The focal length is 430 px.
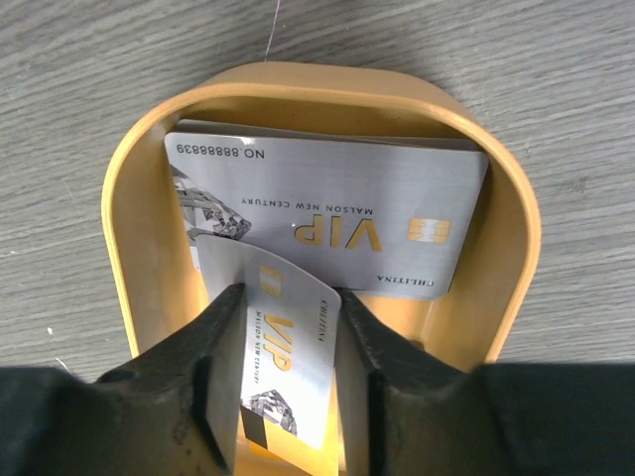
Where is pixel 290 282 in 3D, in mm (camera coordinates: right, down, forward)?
(-8, 13, 128)

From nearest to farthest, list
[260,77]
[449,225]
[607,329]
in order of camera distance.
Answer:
[260,77], [449,225], [607,329]

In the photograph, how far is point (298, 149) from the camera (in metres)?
0.103

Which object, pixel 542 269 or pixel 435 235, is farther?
pixel 542 269

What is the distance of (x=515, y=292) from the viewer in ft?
0.341

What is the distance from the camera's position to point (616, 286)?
0.498 ft

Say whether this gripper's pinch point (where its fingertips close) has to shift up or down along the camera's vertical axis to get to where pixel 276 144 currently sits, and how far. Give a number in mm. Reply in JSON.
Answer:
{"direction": "up", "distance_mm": 42}

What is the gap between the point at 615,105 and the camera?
122 mm

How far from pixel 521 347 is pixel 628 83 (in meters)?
0.098

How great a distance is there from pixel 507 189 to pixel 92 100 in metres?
0.122

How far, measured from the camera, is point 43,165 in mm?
143

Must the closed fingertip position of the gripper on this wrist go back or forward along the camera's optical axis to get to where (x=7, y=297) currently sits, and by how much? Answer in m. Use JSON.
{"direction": "forward", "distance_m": 0.027}

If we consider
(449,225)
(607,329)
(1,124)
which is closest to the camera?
(449,225)

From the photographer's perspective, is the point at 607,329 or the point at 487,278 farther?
the point at 607,329

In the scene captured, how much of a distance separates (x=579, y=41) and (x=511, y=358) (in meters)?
0.115

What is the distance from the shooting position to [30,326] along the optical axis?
18.4cm

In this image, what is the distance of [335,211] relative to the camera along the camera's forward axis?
0.373ft

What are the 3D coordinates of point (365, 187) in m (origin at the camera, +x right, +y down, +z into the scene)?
(0.012, -0.012, 0.108)

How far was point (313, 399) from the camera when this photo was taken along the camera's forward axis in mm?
153

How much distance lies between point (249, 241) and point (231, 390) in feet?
0.139

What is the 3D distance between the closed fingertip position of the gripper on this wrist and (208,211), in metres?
0.045

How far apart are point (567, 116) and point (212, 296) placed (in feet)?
0.393

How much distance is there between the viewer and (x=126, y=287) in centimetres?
11.3

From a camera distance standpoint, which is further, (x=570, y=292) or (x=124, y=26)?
(x=570, y=292)

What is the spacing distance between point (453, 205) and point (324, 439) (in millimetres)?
110

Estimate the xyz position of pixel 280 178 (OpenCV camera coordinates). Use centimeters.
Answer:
(-1.0, -1.5, 10.9)

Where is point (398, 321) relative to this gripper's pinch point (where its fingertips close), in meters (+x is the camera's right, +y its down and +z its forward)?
(0.039, 0.011, 0.011)
